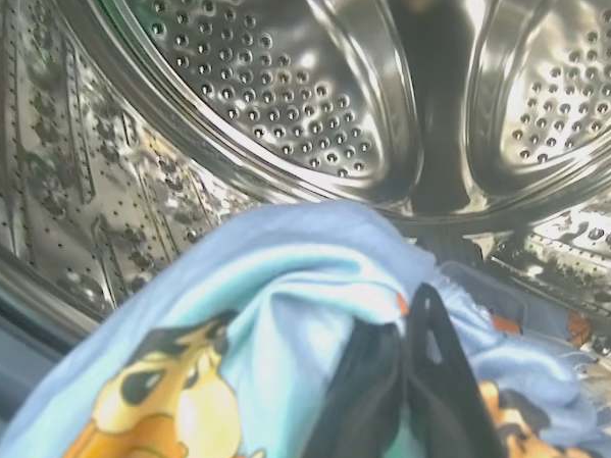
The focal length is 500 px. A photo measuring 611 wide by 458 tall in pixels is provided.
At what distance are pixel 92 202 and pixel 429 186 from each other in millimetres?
261

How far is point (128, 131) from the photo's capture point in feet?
1.311

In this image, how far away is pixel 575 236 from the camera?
384 millimetres

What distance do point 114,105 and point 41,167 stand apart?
3.65 inches

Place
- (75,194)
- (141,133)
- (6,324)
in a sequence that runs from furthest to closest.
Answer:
(141,133), (75,194), (6,324)

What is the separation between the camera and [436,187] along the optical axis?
44.3 centimetres

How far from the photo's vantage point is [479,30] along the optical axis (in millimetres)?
334

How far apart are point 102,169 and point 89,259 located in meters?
0.069

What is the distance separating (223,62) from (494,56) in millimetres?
214

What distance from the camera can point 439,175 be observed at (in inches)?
17.04

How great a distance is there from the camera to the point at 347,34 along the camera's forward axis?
1.217 ft

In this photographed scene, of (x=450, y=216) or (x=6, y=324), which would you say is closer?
(x=6, y=324)

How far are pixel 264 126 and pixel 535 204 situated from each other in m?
0.250

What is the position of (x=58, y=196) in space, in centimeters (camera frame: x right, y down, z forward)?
(-14.1, -2.0, 32.7)

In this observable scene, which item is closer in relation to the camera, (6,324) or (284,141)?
(6,324)

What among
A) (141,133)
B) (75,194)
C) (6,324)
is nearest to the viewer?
(6,324)

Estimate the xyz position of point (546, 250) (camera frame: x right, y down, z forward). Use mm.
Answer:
(202, 19, 399)

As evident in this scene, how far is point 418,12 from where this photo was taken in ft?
1.108

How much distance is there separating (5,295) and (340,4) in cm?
28.2

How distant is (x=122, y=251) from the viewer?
13.53 inches

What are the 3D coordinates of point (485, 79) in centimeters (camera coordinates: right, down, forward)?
(13.4, -11.4, 35.8)

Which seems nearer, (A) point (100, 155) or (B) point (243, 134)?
(A) point (100, 155)

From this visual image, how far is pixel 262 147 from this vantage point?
0.458m
